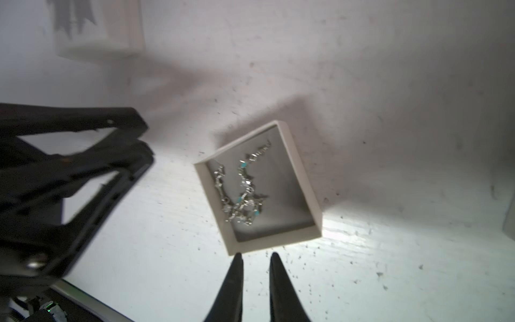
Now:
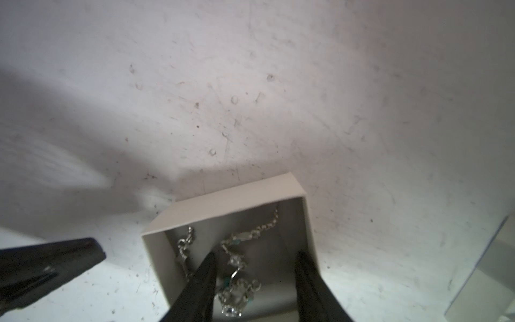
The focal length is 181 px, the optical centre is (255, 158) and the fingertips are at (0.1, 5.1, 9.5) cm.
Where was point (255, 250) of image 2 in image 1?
[260, 177]
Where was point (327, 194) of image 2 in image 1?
[315, 131]
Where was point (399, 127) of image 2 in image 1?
[359, 54]
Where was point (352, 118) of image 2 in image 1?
[317, 65]
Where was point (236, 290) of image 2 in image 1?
[248, 206]
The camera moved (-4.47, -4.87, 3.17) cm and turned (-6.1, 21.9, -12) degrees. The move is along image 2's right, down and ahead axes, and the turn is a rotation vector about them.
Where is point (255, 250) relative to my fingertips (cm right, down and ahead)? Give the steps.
In image 1: (260, 177)
Lens distortion: small
With the camera's turn undone = (260, 177) rotated by (6.1, -21.9, 12) degrees = (186, 151)
Shift in y = 151 − 250 = -99 px
Pixels from centre = 151 − 158 = -7 px
Depth = (focal length × move down − pixels from centre × move ahead) / shift = (181 × (-4.87) − (-7) × 3.17) / (-99) = (-881.47 − (-22.19)) / (-99) = -859.28 / (-99) = 8.7 cm
Right of the camera ≈ 0.0 cm
Down from the camera ≈ 4.1 cm
Offset = (right, down, depth) − fingertips = (0.0, 4.1, 8.7) − (0.1, 5.1, 9.5) = (-0.1, -1.0, -0.8) cm
Between the fingers? maybe
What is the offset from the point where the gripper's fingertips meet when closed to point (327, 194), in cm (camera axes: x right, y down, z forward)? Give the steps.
In image 1: (315, 131)
Lens distortion: small
With the camera's turn undone = (315, 131) rotated by (6.1, -21.9, 12) degrees = (251, 118)
Shift in x = 251 − 327 = -76 px
Pixels from centre = 251 − 255 = -4 px
Depth = (focal length × move right − pixels from centre × move ahead) / shift = (181 × (-4.47) − (-4) × 3.17) / (-76) = (-809.07 − (-12.68)) / (-76) = -796.39 / (-76) = 10.5 cm
Right of the camera ≈ 4.1 cm
Down from the camera ≈ 1.9 cm
Offset = (right, down, depth) − fingertips = (4.1, 1.9, 10.5) − (0.1, 5.1, 9.5) = (4.0, -3.2, 1.0) cm
Between the fingers? no
